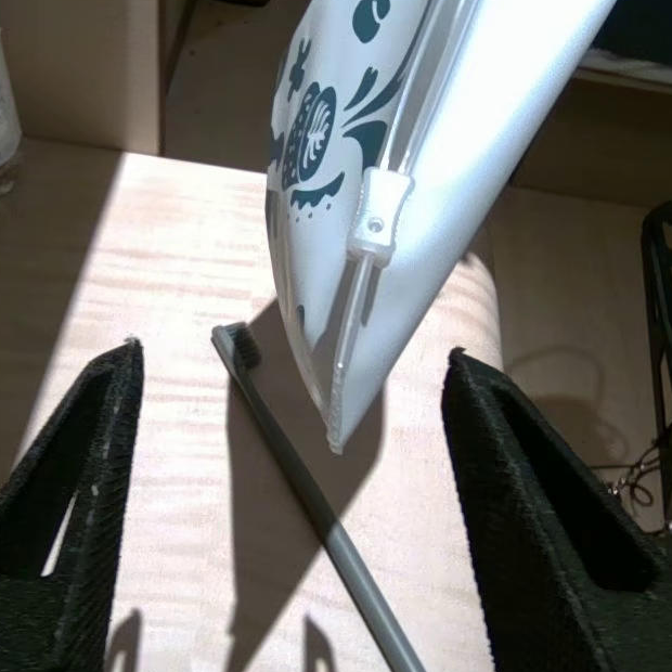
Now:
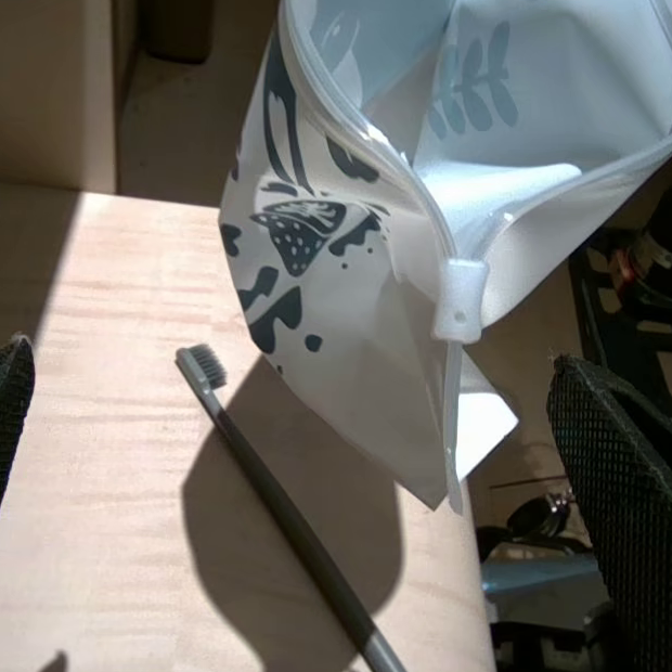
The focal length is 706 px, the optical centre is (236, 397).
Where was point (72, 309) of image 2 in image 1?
[107, 279]
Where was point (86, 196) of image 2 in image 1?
[127, 157]
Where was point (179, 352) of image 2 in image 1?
[215, 330]
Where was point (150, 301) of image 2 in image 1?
[188, 272]
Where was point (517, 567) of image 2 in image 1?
hidden
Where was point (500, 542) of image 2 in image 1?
hidden
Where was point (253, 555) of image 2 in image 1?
[280, 549]
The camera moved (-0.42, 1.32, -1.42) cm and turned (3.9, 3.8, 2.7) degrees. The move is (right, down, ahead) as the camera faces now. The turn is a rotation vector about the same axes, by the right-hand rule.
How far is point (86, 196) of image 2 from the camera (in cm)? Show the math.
Match in image 1: (127, 157)
Lens distortion: small
Corrected for the turn = (127, 157) rotated by (-3.9, -3.8, -2.7) degrees = (71, 213)
Parallax in y = 213 − 196 = 17 px
Pixels from centre = 213 − 397 = -184 px
Depth = (focal length × move down − pixels from centre × move ahead) / parallax = (706 × 1.32 − (-184) × (-1.42)) / 17 = (931.92 − 261.28) / 17 = 670.64 / 17 = 39.4 cm
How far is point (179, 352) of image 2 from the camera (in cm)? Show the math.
Match in image 1: (215, 330)
Lens distortion: small
Corrected for the turn = (215, 330) rotated by (-3.9, -3.8, -2.7) degrees = (166, 380)
Parallax in y = 380 − 352 = 28 px
Pixels from centre = 380 − 397 = -17 px
Depth = (focal length × move down − pixels from centre × move ahead) / parallax = (706 × 1.32 − (-17) × (-1.42)) / 28 = (931.92 − 24.14) / 28 = 907.78 / 28 = 32.4 cm
